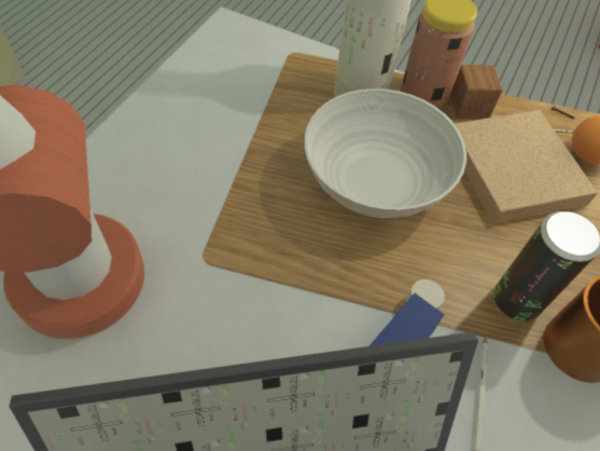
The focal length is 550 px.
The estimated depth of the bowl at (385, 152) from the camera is 27.9 inches.
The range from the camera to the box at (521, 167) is 26.7 inches.
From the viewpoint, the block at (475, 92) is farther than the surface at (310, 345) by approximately 6.1 inches.
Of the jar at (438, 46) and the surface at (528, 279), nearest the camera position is the surface at (528, 279).
